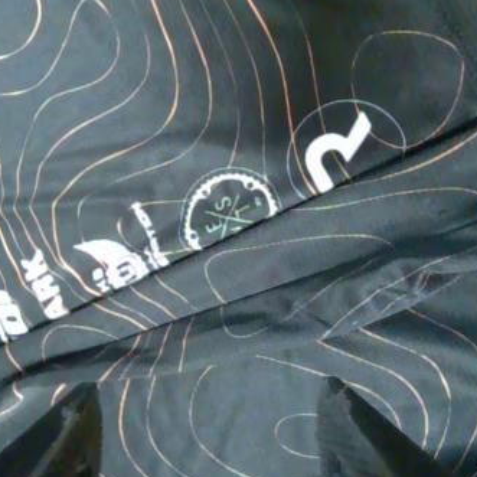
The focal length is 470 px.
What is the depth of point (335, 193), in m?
0.186
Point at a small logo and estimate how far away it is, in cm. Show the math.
Position in the image: (121, 270)
Opposite edges: (101, 239), (126, 284)
Apparent span = √((126 − 101)² + (284 − 239)²) = 51 px
Real span ≈ 2.4 cm
Distance = focal length × real span / apparent span = 470 × 2.4 / 51 = 22.1 cm
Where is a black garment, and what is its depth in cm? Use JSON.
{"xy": [192, 198], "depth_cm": 20.1}
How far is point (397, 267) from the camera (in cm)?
18.3
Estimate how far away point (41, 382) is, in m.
0.232
